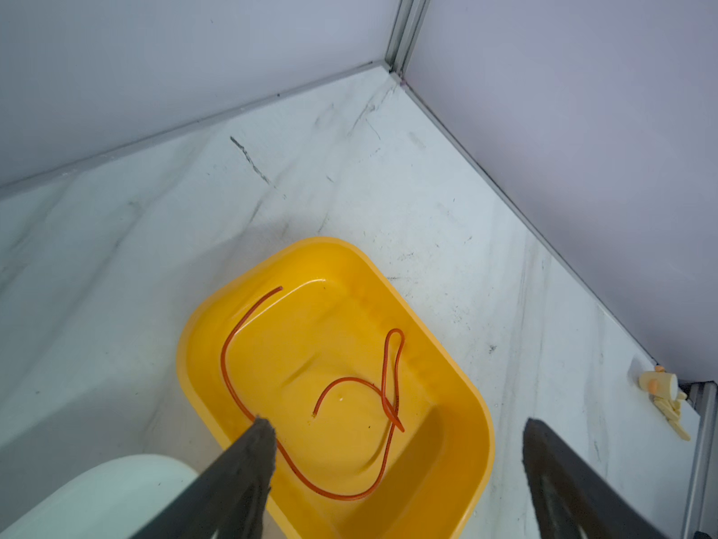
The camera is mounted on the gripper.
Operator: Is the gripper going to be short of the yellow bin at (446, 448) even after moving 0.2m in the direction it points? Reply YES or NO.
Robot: NO
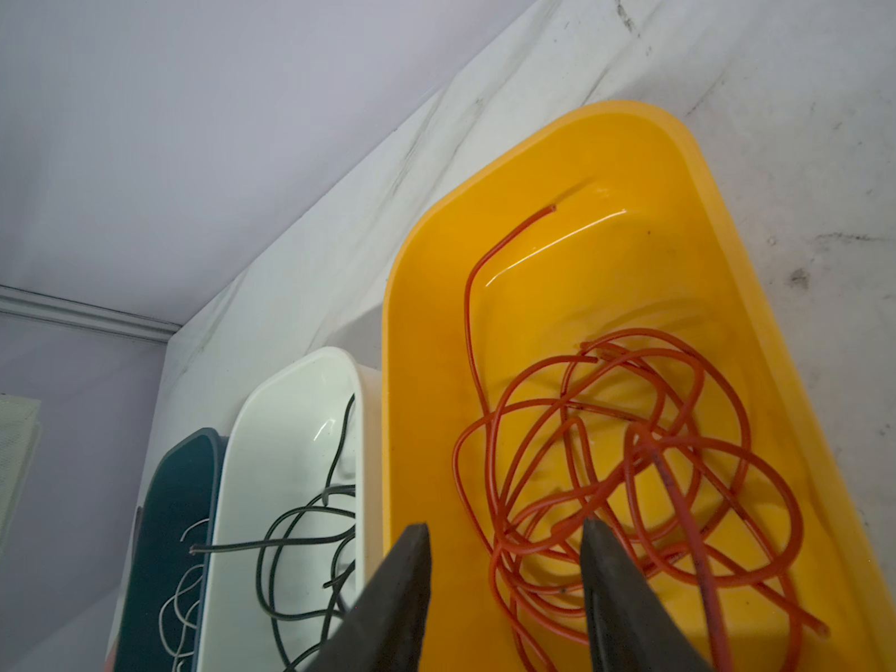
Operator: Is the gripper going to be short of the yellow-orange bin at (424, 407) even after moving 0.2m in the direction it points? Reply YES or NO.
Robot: NO
